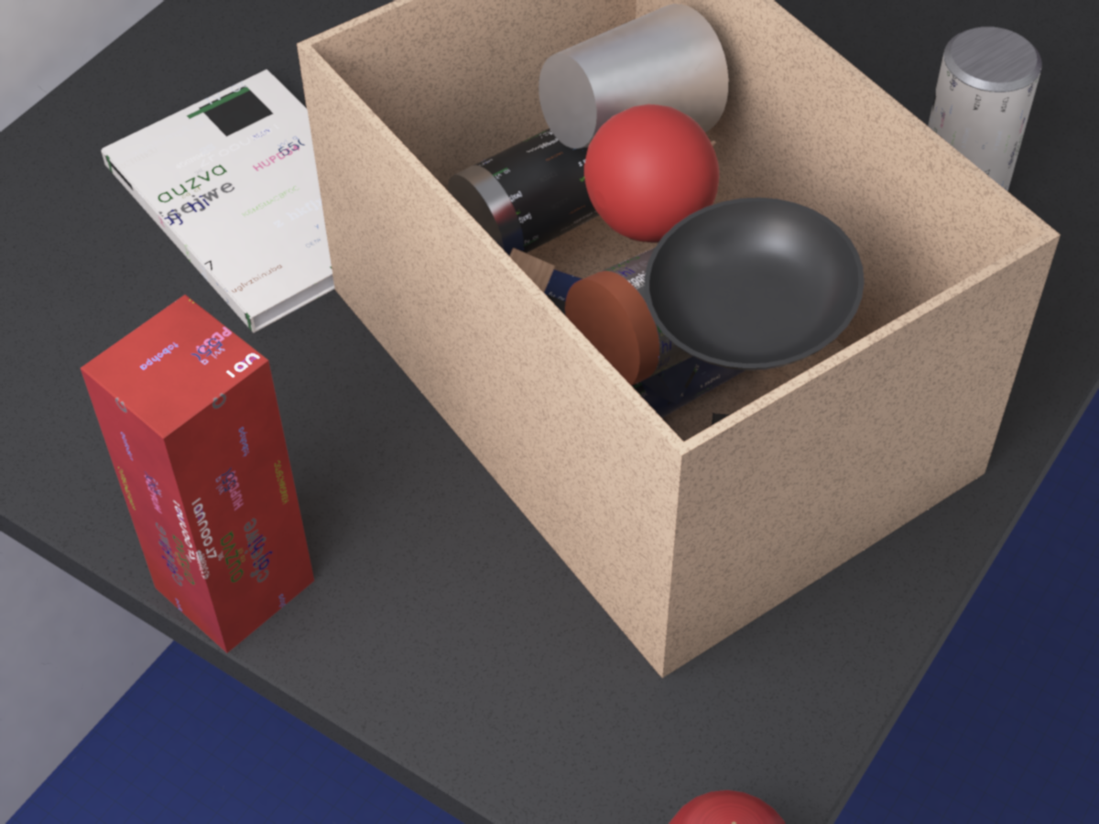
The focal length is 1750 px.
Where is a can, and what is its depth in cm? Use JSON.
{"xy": [986, 97], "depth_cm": 118.4}
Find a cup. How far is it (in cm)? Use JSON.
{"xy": [636, 74], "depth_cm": 108.5}
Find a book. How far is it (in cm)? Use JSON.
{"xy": [236, 195], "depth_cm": 126.8}
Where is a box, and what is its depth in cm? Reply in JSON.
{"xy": [203, 469], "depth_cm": 92.4}
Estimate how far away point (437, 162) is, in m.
1.20
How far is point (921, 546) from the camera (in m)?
1.09
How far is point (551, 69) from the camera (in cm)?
110.0
